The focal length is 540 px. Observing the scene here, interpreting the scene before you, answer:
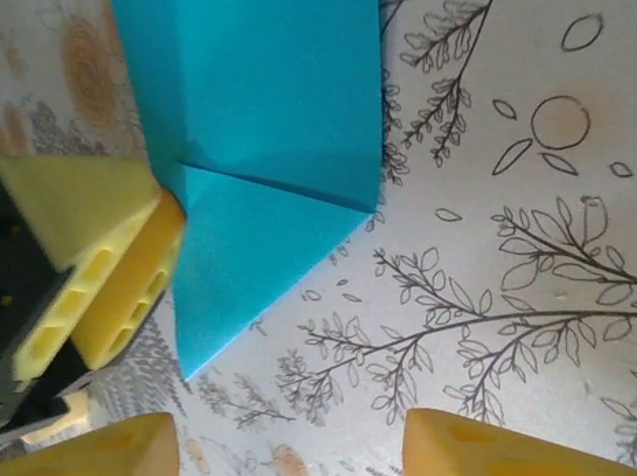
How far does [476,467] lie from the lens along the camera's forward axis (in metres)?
0.071

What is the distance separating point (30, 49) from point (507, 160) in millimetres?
219

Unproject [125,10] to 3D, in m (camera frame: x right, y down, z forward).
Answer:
(-0.059, -0.070, 0.159)

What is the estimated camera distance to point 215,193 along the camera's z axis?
15.9cm

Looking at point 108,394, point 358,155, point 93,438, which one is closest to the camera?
point 93,438

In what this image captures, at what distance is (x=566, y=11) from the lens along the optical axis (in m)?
0.083

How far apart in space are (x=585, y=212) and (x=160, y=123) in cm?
12.5

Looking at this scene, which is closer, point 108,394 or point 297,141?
point 297,141

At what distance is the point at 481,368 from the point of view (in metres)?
0.116

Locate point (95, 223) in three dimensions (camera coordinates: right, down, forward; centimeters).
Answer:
(-5.5, -0.4, 12.9)

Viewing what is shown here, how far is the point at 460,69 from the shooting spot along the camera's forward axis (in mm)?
97

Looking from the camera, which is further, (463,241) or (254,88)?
(254,88)

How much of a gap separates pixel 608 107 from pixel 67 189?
11.7 centimetres

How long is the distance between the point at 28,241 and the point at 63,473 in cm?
7.1

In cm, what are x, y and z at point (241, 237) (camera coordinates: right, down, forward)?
(-2.3, 0.0, 15.7)

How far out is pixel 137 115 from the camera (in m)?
0.181

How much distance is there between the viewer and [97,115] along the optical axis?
20.2 centimetres

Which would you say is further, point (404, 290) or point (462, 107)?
point (404, 290)

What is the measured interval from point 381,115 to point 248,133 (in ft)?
0.139

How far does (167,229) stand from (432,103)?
10.4 centimetres

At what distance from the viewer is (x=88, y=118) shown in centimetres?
20.9

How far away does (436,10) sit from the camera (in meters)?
0.097

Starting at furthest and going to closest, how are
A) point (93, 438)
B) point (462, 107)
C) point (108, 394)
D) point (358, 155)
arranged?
point (108, 394) > point (358, 155) > point (462, 107) > point (93, 438)
